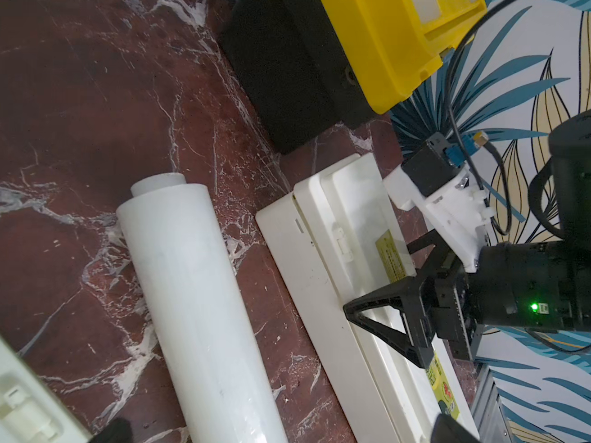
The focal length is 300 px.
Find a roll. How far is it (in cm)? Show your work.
Location: (169, 222)
Edge pixels: (170, 371), (256, 344)
Size in pixels = sqrt((256 - 170)^2 + (371 - 344)^2) = 90 px
Actual size: about 6.4 cm
Distance = focal length * actual size / size in pixels = 300 * 6.4 / 90 = 21.3 cm
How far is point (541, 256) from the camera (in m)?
0.200
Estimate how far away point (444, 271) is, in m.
0.219
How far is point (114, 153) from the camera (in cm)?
24.7
